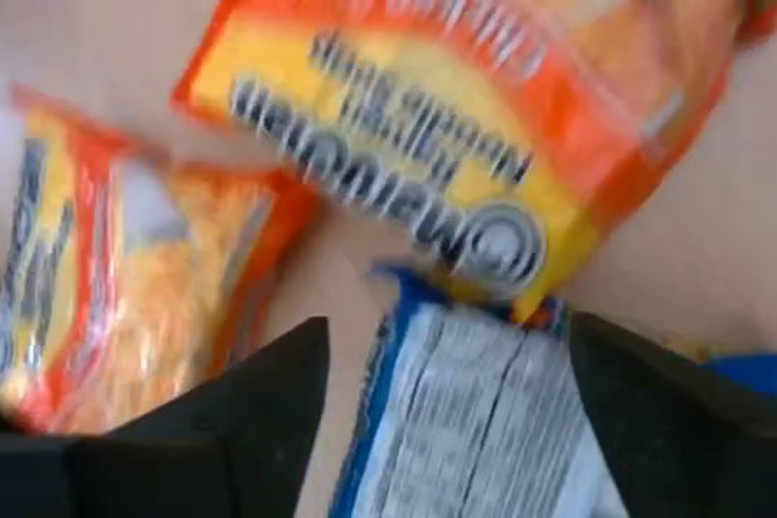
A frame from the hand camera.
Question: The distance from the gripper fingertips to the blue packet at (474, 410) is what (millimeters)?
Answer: About 24 millimeters.

